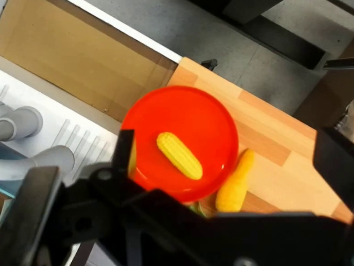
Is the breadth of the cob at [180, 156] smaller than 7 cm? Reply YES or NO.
YES.
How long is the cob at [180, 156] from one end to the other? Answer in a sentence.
I'd guess 9.6 cm.
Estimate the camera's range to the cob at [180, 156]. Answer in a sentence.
It's roughly 51.4 cm from the lens.
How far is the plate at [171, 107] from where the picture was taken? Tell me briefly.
52.2 cm from the camera.
